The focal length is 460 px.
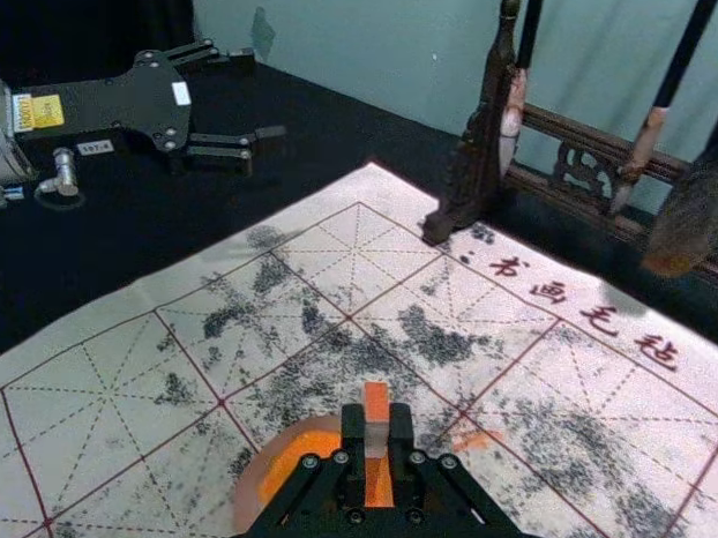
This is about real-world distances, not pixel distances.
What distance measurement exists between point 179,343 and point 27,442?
97 mm

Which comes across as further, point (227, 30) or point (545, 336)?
point (227, 30)

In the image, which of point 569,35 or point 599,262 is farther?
point 569,35

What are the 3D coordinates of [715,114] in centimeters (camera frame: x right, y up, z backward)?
(25.1, 10.9, -32.1)

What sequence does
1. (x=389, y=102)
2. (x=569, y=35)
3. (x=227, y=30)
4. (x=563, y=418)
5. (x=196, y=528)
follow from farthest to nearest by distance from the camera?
(x=227, y=30) > (x=389, y=102) > (x=569, y=35) > (x=563, y=418) > (x=196, y=528)

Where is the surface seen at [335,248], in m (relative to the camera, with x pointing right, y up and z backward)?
(-0.019, 0.016, -0.367)

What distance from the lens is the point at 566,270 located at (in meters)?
0.331

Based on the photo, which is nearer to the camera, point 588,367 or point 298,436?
point 298,436

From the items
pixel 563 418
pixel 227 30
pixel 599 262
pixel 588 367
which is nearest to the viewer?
pixel 563 418

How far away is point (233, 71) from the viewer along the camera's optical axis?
0.313m

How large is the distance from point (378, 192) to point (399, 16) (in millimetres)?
209

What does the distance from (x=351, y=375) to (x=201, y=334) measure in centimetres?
10.8

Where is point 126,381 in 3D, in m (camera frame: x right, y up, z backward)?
(-0.145, -0.070, -0.280)

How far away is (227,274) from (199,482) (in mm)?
160

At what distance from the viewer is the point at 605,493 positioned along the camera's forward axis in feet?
0.716

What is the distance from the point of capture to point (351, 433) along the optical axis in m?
0.142

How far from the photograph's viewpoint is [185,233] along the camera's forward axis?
1.281 feet

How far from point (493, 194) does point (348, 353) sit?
0.566 ft

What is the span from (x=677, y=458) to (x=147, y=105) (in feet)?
1.138

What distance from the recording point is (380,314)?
312mm

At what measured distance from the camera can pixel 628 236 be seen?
276mm

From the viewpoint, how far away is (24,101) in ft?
0.833

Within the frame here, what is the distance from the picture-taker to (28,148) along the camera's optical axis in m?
0.248
